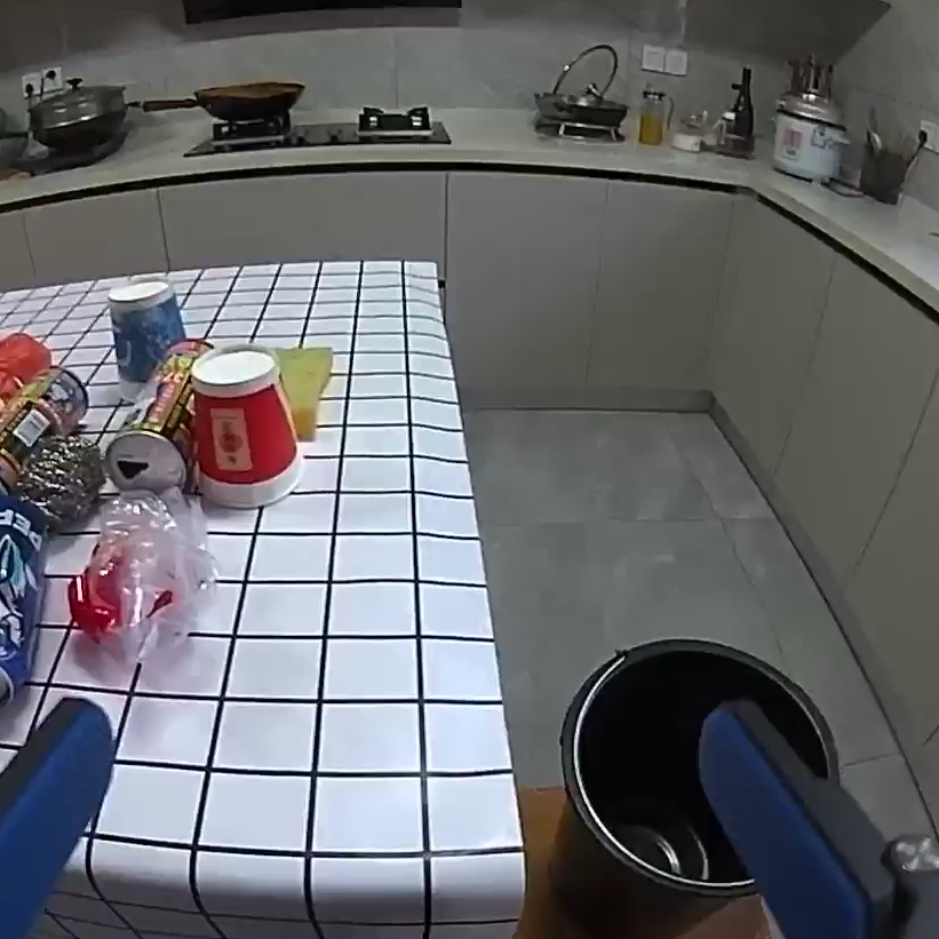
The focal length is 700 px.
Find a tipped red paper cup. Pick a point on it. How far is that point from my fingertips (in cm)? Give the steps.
Where the fingertips would meet: pixel (397, 686), depth: about 13.1 cm
Tipped red paper cup: pixel (244, 429), depth: about 39.2 cm
Forward = object depth - fingertip depth = 39.2 - 13.1 = 26.1 cm
Right of the fingertips: about -8.8 cm
Down from the fingertips: about -7.8 cm
Straight-line distance = sqrt(forward^2 + right^2 + down^2) = sqrt(26.1^2 + (-8.8)^2 + (-7.8)^2) = 28.6 cm
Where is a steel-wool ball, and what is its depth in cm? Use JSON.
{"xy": [66, 469], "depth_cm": 38.6}
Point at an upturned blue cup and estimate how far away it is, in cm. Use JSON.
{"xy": [146, 326], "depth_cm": 49.0}
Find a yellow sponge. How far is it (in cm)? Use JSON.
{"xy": [312, 383], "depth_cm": 49.6}
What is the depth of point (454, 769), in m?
0.280
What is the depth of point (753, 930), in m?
0.563
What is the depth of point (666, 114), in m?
1.821
